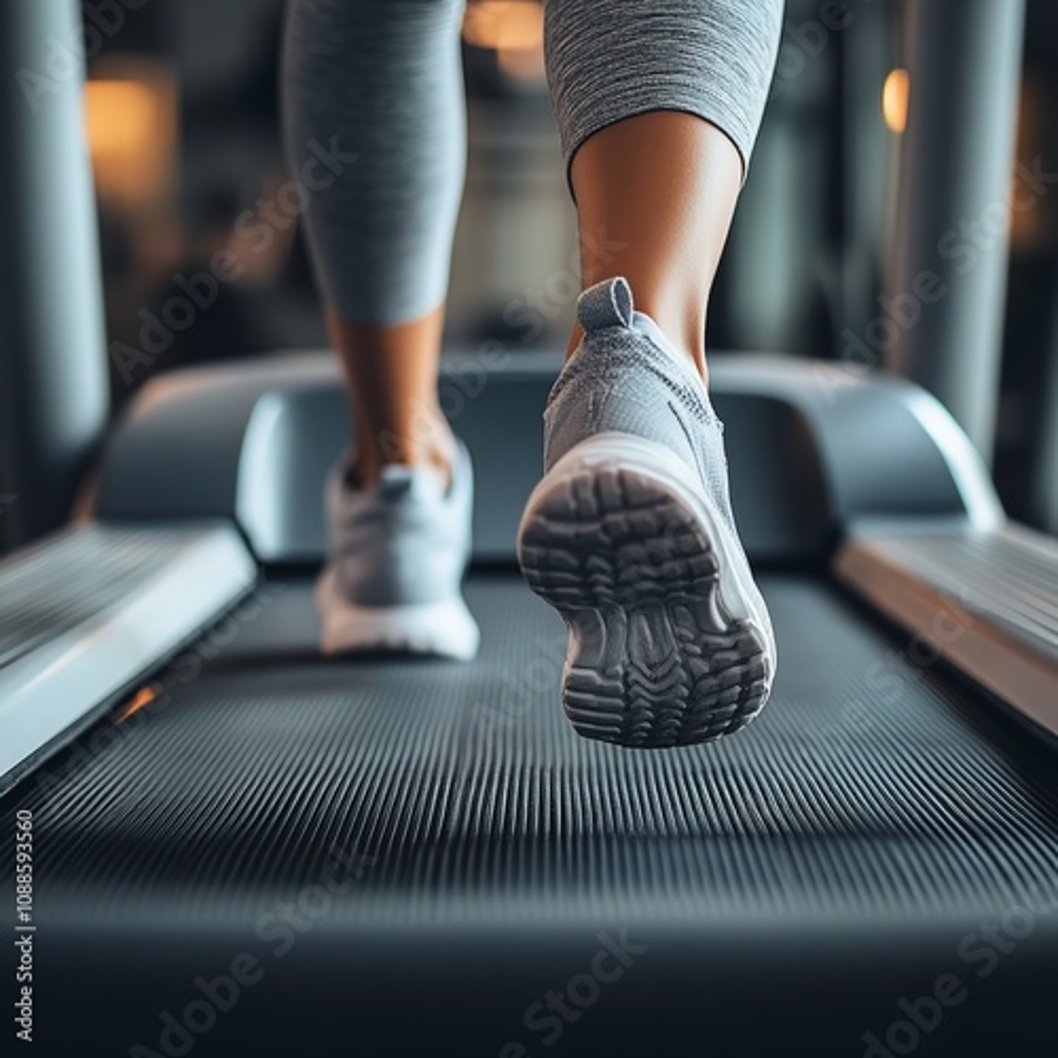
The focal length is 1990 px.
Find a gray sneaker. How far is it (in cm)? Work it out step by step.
Pixel: (642, 542)
Edge pixels: (599, 284), (676, 741)
Apparent size = sqrt((676 - 599)**2 + (741 - 284)**2) = 463 px
Real size ~ 23.0 cm
Depth = focal length * real size / apparent size = 1990 * 23.0 / 463 = 98.9 cm
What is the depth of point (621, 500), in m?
0.949
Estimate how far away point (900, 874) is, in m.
1.007
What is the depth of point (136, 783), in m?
1.157
